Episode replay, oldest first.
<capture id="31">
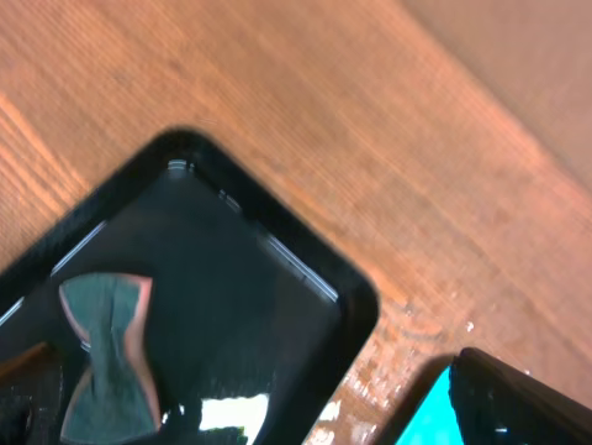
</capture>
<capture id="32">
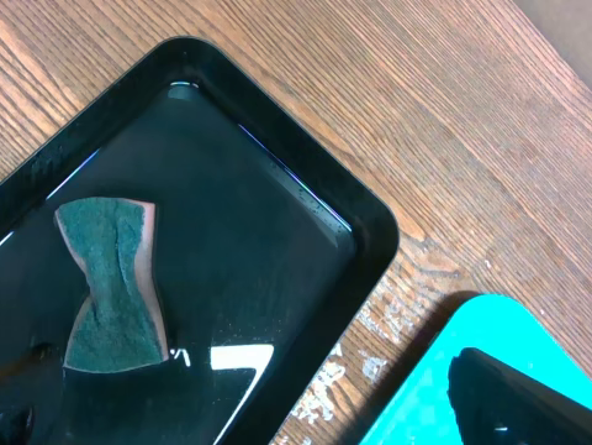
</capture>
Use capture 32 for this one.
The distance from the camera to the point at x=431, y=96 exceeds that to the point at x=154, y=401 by 121 mm.
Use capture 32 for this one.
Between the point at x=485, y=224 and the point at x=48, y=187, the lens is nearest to the point at x=48, y=187.
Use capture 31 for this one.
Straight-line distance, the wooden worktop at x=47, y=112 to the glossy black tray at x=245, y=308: 194 mm.
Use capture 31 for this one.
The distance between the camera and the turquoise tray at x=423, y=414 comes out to 295 mm.
